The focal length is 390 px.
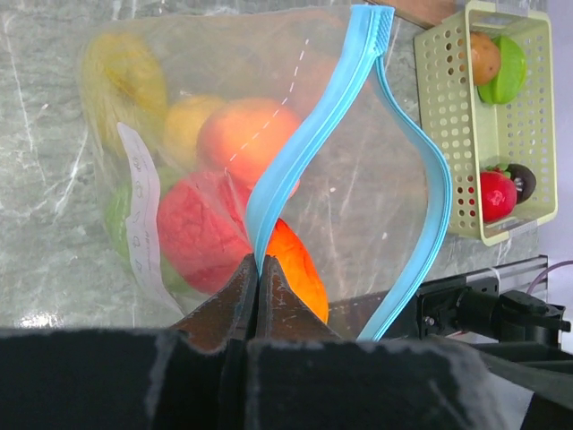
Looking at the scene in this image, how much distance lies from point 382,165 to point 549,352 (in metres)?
0.316

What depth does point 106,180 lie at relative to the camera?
12.51 inches

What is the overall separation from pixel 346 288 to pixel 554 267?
520mm

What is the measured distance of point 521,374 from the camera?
6.94 inches

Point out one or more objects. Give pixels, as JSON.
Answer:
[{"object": "teal zipper", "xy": [323, 125]}]

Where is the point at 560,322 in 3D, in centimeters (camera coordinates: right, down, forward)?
(32.4, 12.7, 45.7)

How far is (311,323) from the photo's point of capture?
0.269ft

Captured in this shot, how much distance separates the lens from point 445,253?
58.1 centimetres

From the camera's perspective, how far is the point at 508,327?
0.495m

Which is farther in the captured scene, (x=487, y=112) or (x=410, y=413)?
(x=487, y=112)

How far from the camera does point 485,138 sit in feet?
2.034

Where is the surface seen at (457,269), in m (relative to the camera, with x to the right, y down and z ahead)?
(0.264, 0.084, 0.601)

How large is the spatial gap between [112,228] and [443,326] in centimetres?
47.5

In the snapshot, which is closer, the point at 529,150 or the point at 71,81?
the point at 71,81

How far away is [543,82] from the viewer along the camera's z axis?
1.874 feet

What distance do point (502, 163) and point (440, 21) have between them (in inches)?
9.20

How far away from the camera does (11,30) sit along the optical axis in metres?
0.279
